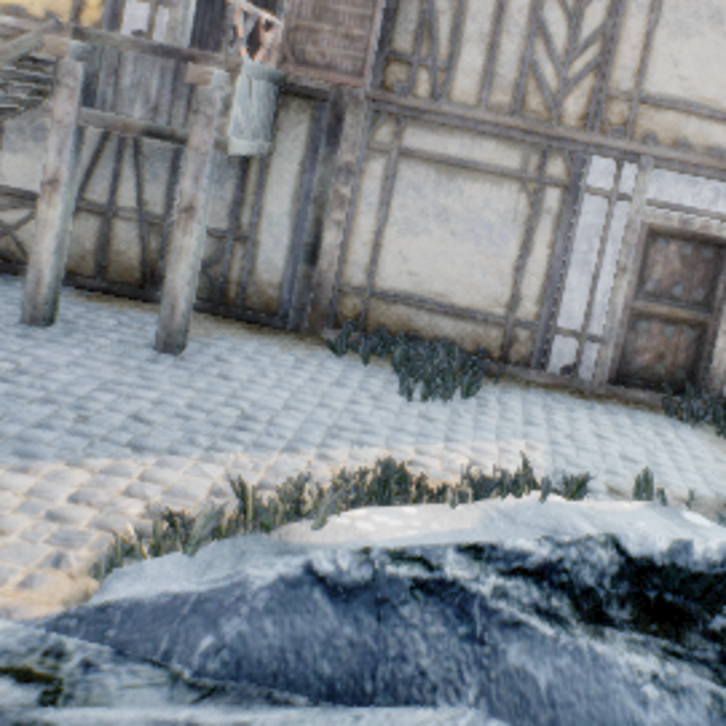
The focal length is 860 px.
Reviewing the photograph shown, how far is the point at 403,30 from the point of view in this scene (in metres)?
9.77

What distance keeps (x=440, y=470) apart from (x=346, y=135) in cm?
472

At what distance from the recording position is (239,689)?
221 cm

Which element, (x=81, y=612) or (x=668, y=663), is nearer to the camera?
(x=668, y=663)

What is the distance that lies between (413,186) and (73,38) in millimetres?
3974

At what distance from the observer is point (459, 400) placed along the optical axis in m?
9.22

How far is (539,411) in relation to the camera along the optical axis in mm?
9316

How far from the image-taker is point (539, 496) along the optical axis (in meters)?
6.18

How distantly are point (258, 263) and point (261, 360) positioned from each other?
172cm

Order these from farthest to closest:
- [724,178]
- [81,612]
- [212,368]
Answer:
[724,178], [212,368], [81,612]

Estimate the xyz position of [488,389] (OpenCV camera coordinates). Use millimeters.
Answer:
(1476, 267, 9809)

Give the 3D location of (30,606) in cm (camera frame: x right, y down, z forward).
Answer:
(-158, 114, 475)

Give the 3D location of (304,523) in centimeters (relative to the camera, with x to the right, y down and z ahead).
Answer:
(-31, 91, 540)

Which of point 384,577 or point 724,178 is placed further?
point 724,178

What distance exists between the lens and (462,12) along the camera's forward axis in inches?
377

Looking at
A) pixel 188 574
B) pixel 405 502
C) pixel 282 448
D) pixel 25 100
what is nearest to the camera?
pixel 188 574

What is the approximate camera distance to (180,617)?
2463mm

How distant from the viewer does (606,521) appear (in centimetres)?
577

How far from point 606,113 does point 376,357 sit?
157 inches

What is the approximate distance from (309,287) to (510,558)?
841 cm

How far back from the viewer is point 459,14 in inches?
377

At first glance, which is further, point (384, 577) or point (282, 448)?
point (282, 448)

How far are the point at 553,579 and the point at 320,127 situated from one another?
851 cm
